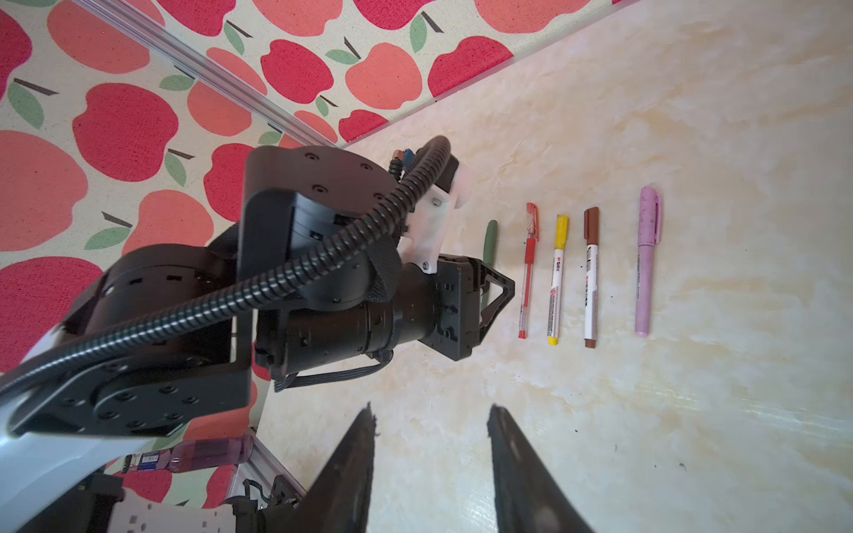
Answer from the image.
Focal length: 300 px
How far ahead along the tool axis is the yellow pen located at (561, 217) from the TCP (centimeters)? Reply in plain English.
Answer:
The approach depth from the fingertips to the yellow pen located at (561, 217) is about 26.6 centimeters.
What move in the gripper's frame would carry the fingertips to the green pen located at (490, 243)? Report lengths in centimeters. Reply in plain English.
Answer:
In the end effector's own frame, reaching the green pen located at (490, 243) takes a move of 8.5 centimeters to the right, 8.2 centimeters down and 30.3 centimeters forward.
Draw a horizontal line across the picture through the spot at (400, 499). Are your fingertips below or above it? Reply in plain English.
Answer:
In the picture, the fingertips are above the spot at (400, 499).
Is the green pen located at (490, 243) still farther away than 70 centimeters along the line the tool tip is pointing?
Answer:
nope
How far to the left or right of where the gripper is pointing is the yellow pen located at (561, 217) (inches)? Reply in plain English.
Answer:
To line the gripper up with the yellow pen located at (561, 217), it needs to move 6.1 inches to the right.
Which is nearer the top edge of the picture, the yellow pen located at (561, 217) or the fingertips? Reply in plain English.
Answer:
The yellow pen located at (561, 217) is closer to the top edge than the fingertips.
